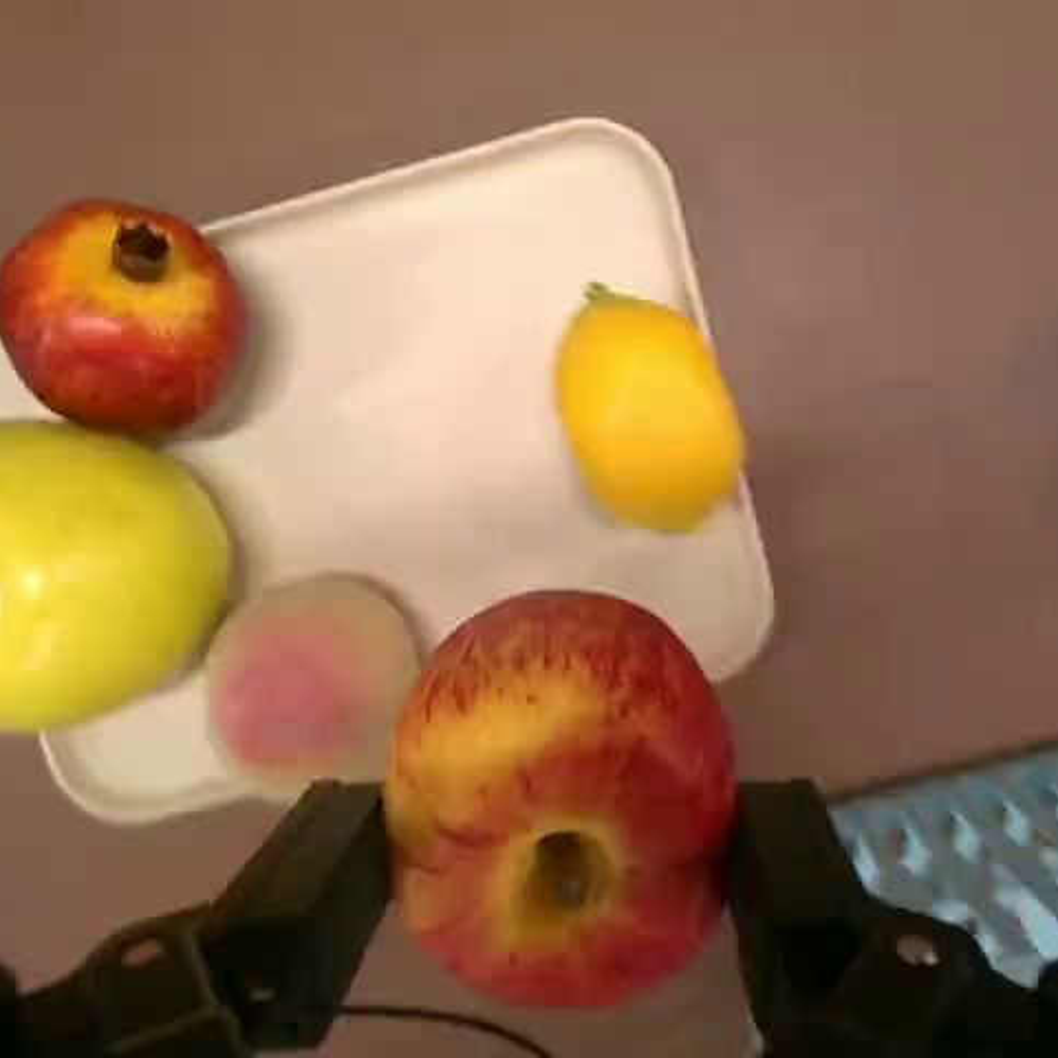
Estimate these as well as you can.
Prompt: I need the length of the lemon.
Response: 9.5 centimetres

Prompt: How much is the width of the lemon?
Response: 5.7 centimetres

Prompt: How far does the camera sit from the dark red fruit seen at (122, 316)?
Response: 27.2 centimetres

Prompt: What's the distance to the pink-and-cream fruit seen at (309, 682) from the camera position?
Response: 28.9 centimetres

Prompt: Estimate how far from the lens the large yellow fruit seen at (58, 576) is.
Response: 26.5 centimetres

